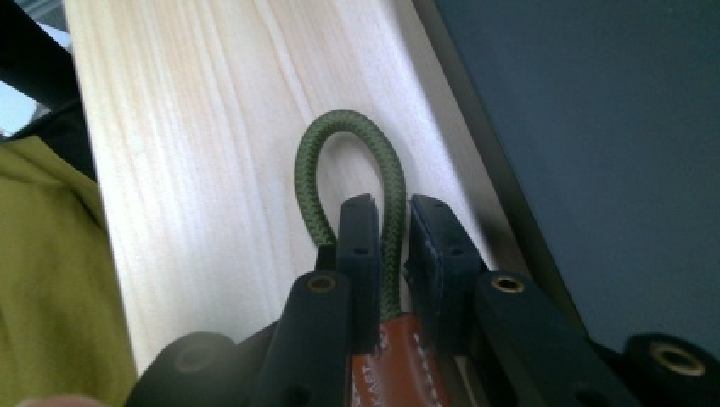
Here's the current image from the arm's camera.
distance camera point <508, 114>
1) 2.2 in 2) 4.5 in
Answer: 2)
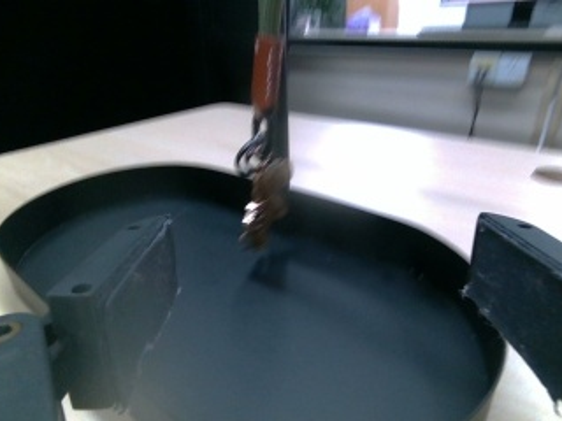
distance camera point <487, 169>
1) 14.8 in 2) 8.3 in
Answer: 1)
